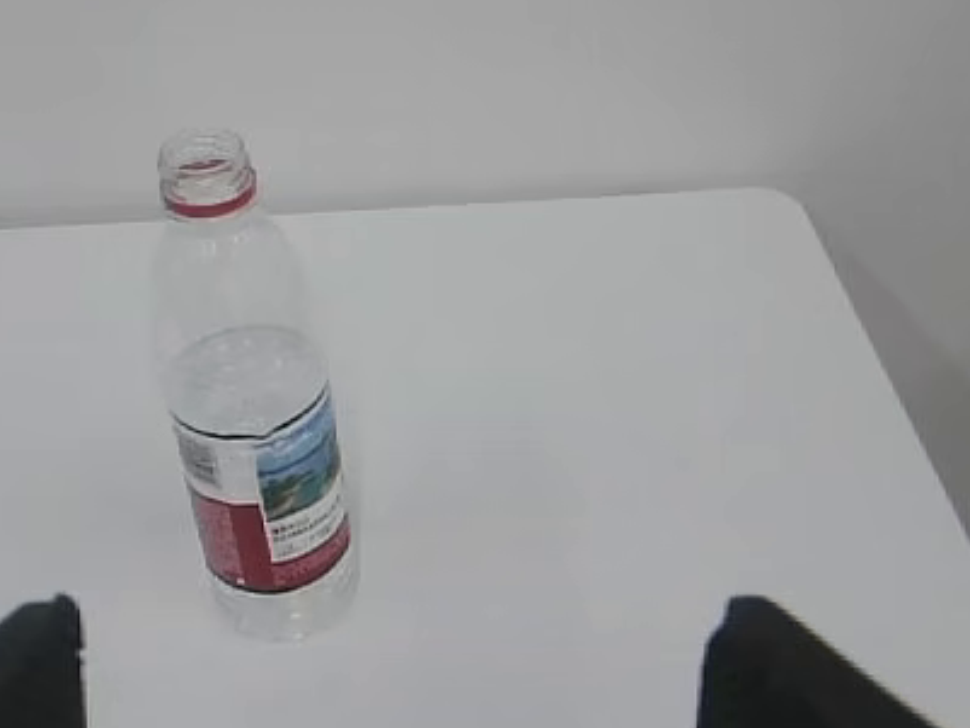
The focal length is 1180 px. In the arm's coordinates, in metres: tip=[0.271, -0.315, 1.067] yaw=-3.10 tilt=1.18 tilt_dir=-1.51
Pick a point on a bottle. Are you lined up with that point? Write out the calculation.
Bottle: pixel (250, 393)
Spot straight below the gripper: below the image
Error right in the image ≈ -0.049 m
Error up in the image ≈ 0.215 m
Image right, in the arm's axes = (cos(yaw), sin(yaw)) = (cos(-3.10), sin(-3.10)) = (-0.999, -0.042)
Image up, in the arm's axes = (-sin(yaw), cos(yaw)) = (0.042, -0.999)
Move = error right * image right + error up * image up = -0.049 * (-0.999, -0.042) + 0.215 * (0.042, -0.999) = (0.058, -0.213) m
Goal = tip + move = (0.271, -0.315) + (0.058, -0.213) = (0.329, -0.528) m
Distance to move = sqrt(0.058^2 + (-0.213)^2) = 0.221 m
Lined up (within 0.02 m)? 0.221 >= 0.02, so no
